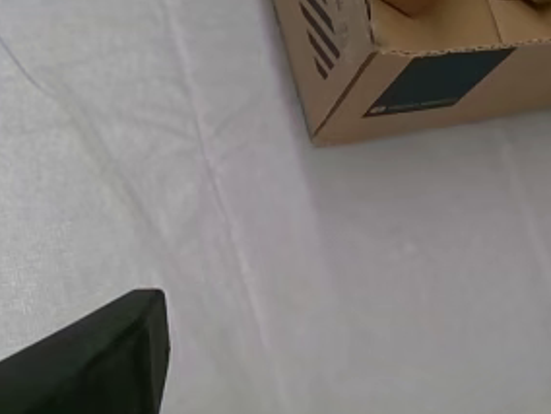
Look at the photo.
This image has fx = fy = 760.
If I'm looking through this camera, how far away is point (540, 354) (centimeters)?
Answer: Somewhere near 40.2 centimetres.
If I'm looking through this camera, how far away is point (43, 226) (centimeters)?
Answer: Somewhere near 36.2 centimetres.
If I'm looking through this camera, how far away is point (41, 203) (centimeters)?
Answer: Somewhere near 36.5 centimetres.
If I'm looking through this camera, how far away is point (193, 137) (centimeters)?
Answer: Somewhere near 39.2 centimetres.
